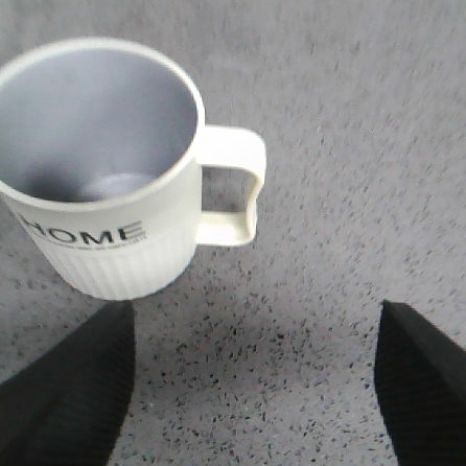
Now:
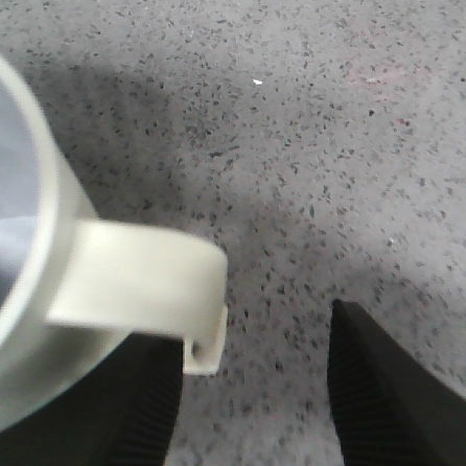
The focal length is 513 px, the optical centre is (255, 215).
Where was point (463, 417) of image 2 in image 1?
on the gripper
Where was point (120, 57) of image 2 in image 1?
out of view
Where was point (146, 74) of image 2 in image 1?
out of view
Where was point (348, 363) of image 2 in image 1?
on the gripper
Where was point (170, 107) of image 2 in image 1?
out of view
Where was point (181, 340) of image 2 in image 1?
on the gripper
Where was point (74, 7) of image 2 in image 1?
out of view
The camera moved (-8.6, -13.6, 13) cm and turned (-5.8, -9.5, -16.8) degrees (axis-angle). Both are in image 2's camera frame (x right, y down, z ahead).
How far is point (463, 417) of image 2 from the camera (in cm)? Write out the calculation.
Match in image 1: it moves with the camera, so can't triangulate
Estimated depth ≈ 7.1 cm
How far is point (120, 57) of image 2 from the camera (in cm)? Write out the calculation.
Match in image 1: out of view, so can't triangulate
Estimated depth ≈ 21.1 cm
